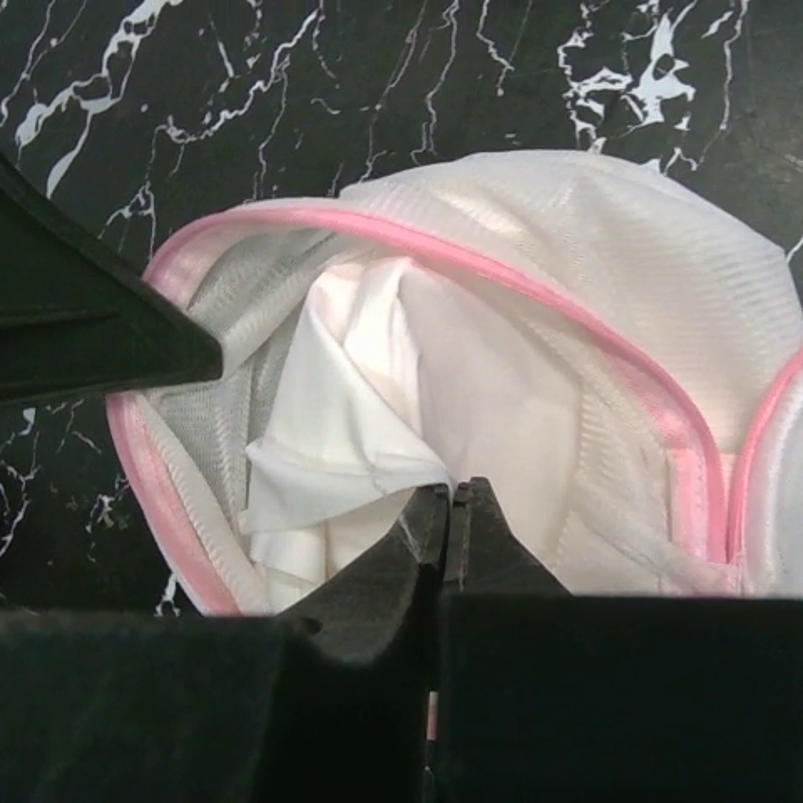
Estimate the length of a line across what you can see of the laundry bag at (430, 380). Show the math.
Real size ≈ 19.5 cm
Edges: (122, 394), (782, 366)
Size in the image = √((782 - 122)² + (394 - 366)²) = 661 px
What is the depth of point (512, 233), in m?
0.199
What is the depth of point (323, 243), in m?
0.204
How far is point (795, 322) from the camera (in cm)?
20.3
